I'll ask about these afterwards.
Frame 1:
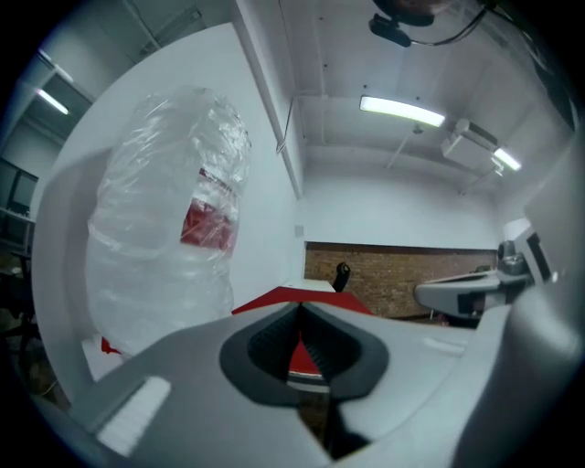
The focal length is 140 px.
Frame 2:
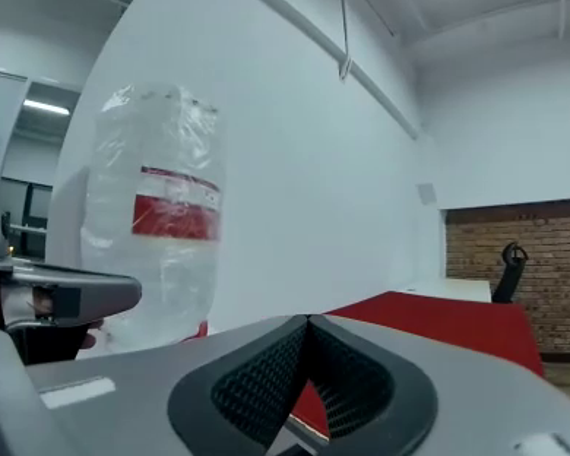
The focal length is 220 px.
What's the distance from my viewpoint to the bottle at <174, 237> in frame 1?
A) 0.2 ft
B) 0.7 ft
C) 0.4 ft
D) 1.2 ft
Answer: C)
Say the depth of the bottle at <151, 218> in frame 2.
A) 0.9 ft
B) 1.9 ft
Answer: A)
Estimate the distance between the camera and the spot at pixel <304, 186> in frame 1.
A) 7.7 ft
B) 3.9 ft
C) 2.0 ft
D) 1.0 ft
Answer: A)
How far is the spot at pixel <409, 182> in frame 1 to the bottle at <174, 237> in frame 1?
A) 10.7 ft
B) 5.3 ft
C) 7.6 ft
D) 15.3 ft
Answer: A)
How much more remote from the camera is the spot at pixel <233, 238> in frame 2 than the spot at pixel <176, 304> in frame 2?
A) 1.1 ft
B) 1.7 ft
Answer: A)
